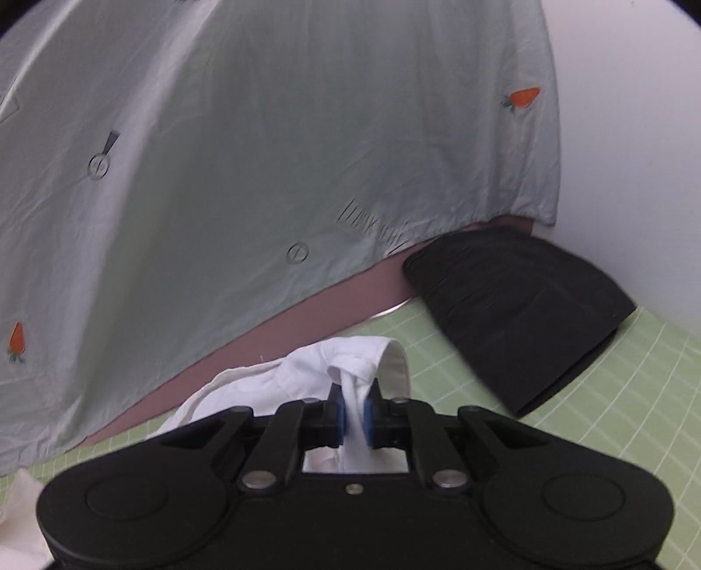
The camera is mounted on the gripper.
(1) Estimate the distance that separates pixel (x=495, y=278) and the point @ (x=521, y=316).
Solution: approximately 6.8 cm
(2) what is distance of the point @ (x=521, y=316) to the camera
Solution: approximately 35.3 cm
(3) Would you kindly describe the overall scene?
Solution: A black gripper with blue inner pads is holding a piece of white fabric above a green checked surface. Behind it hangs a greyish cloth decorated with carrots and line drawings, with a dull pink strip showing beneath its edge. A black, folded-looking item lies to the right, near a pale wall.
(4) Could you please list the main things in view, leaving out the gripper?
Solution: Carrot-print cloth, white cloth, black folded item, green checked surface, pale wall.
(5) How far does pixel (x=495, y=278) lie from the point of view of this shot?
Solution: approximately 39.9 cm
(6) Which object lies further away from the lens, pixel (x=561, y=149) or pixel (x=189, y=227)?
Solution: pixel (x=561, y=149)
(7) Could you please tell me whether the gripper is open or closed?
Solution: The gripper looks nearly closed, with its fingertips pinching a piece of fabric.
